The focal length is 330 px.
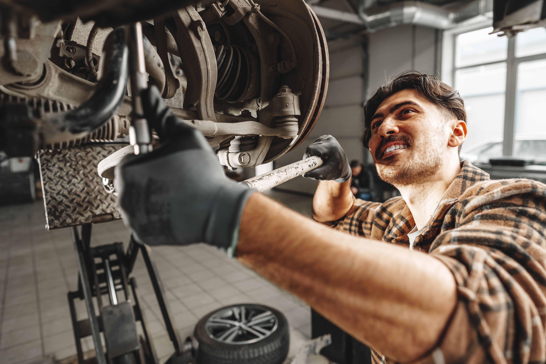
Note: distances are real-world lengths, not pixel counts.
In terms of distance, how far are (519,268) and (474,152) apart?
6.05m

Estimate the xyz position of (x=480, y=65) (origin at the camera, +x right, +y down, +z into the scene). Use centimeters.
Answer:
(336, -188, 531)

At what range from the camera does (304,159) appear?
1.10 metres

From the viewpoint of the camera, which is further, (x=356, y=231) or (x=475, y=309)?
(x=356, y=231)

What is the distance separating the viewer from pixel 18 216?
6816 mm

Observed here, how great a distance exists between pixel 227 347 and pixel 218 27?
1.79m

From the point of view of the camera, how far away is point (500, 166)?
452 centimetres

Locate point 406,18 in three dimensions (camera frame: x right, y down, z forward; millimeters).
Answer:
(1817, -2224, 4457)

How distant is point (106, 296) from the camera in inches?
139

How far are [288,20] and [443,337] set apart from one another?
95cm

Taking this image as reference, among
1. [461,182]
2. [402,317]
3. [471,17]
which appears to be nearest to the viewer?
[402,317]

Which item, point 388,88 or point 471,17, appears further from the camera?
point 471,17

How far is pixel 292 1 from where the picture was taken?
102 cm

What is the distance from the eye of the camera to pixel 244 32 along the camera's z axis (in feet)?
3.53

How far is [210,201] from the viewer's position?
1.84ft

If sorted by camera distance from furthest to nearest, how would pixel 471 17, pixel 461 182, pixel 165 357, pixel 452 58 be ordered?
pixel 452 58
pixel 471 17
pixel 165 357
pixel 461 182

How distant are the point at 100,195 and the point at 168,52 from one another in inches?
30.6

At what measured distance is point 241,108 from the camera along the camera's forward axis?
1.19 m

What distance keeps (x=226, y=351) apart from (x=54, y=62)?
1.78 metres

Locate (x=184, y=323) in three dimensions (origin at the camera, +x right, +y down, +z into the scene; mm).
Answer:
(-733, 1177, 2730)

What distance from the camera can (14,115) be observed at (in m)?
0.52

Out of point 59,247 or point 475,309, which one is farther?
point 59,247

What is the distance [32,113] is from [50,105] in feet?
0.36
